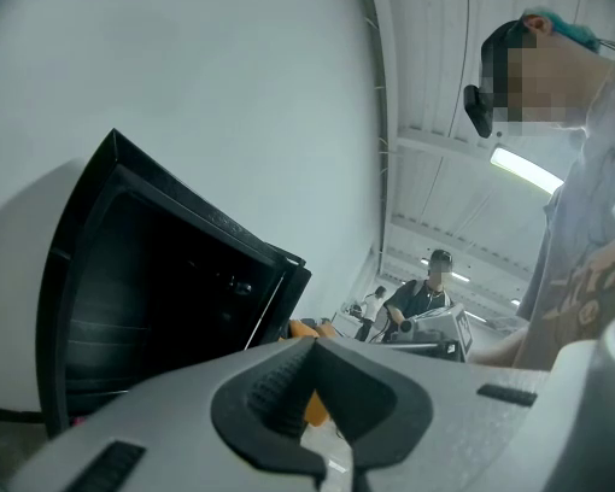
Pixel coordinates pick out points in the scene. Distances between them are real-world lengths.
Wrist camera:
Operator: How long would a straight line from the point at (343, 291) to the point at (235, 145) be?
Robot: 2.59 metres
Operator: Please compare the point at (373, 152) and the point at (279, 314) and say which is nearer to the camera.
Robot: The point at (279, 314)
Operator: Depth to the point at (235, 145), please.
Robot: 0.56 metres
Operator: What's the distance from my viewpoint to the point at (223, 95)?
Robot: 0.44 metres
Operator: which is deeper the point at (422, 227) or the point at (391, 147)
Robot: The point at (422, 227)
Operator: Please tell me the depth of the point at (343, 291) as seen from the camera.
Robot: 2.78 metres
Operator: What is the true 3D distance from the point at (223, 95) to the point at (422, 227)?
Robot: 3.38 metres
